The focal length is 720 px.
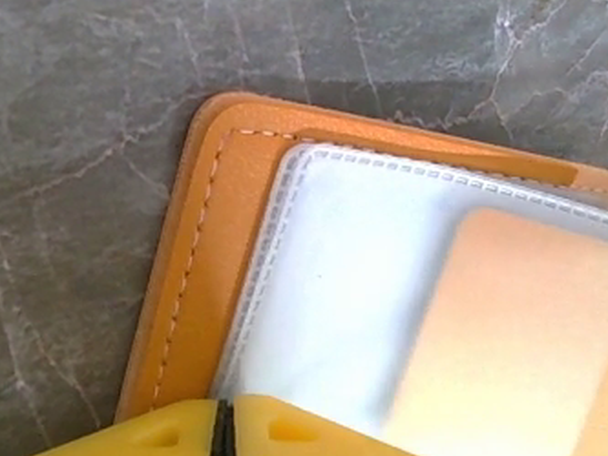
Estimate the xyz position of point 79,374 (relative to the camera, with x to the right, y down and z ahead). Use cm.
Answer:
(-2.6, 1.7, 8.3)

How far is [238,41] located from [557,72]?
6.2 centimetres

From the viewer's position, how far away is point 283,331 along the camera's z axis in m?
0.092

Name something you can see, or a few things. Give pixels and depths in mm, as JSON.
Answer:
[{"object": "credit card", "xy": [548, 354], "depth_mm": 106}]

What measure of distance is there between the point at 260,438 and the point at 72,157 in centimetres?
3.6

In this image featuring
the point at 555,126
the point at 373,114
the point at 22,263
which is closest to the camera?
the point at 22,263

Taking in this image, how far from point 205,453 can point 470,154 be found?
0.170ft

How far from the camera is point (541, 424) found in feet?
0.361

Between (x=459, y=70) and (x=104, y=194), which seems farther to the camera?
(x=459, y=70)

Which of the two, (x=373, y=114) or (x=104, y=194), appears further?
(x=373, y=114)

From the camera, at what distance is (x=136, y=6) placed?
0.069 meters

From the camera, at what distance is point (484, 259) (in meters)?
0.099

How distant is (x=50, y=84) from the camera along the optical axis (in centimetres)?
6.7

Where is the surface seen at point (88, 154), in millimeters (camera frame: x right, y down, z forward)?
(-22, -8, 73)

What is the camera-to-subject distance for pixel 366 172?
0.288 feet

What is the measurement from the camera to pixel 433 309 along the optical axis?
10.0cm

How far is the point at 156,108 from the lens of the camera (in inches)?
2.97

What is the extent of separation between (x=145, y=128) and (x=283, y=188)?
0.018m
